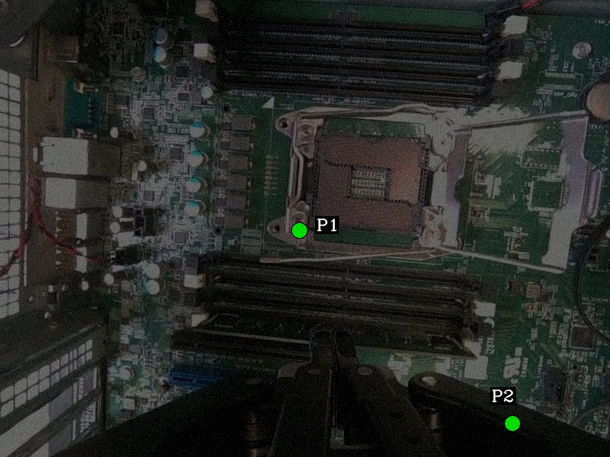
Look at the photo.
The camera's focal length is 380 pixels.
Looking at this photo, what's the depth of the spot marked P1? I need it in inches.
7.8 inches
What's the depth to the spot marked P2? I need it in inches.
3.1 inches
